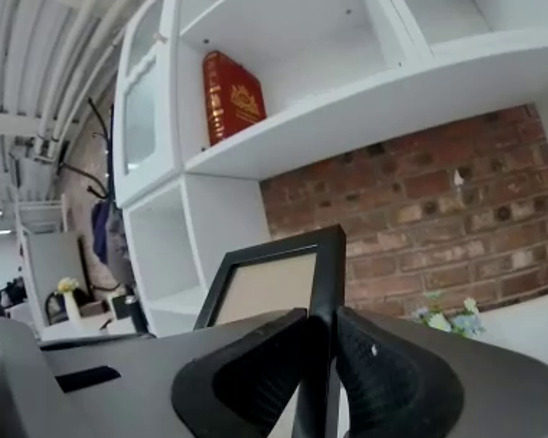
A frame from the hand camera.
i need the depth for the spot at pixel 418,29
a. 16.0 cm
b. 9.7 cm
a
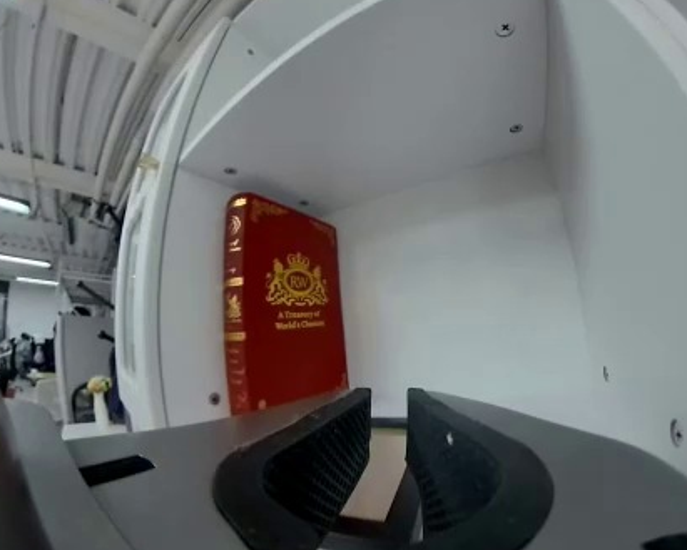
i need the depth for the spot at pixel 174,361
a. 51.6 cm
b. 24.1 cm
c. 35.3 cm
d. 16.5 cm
b
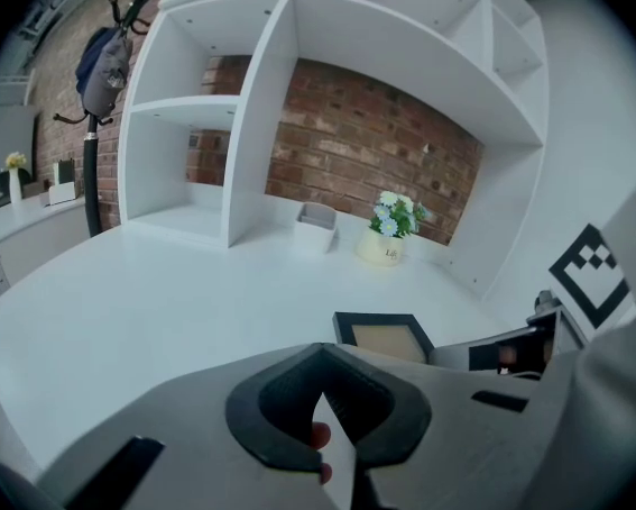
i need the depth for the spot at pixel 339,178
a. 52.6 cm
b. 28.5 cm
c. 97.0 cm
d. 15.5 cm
a
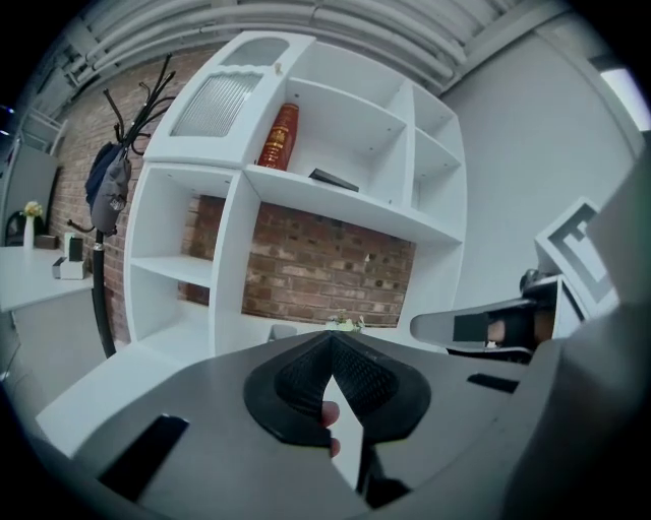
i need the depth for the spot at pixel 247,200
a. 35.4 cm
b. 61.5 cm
a
